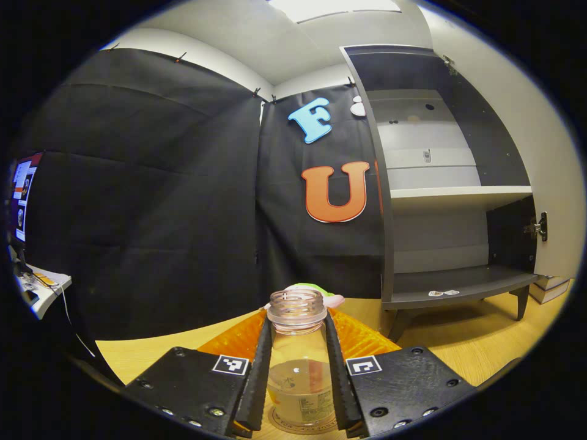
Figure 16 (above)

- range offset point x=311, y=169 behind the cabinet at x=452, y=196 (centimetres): 71.9
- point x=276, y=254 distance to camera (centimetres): 98.3
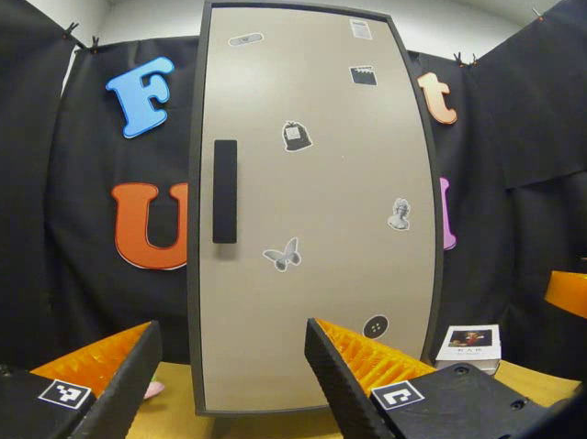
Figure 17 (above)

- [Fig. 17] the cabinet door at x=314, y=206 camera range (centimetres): 42.9
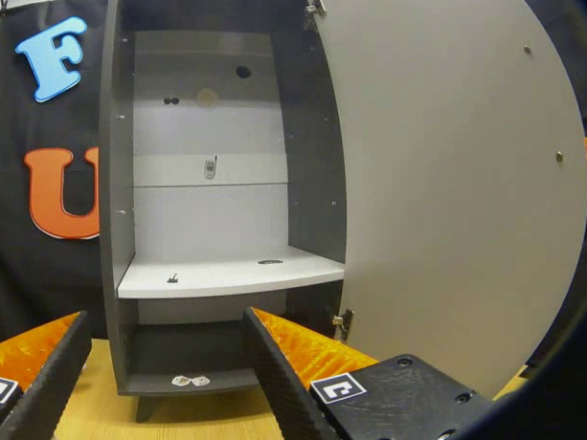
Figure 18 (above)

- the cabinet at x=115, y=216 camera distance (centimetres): 36.7
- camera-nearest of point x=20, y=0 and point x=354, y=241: point x=354, y=241
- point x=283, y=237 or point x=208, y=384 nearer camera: point x=208, y=384
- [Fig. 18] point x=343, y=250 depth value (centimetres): 54.1
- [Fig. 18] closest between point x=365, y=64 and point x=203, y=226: point x=365, y=64
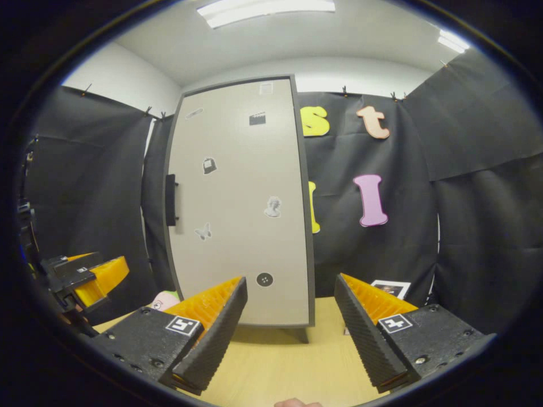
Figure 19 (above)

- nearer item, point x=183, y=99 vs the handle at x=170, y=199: handle at x=170, y=199
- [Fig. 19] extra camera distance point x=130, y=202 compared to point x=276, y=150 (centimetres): 52.6
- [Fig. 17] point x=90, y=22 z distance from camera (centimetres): 123.8
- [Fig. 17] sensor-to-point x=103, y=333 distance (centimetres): 82.7
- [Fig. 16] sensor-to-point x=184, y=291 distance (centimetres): 74.3
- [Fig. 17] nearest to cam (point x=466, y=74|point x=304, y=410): point x=304, y=410
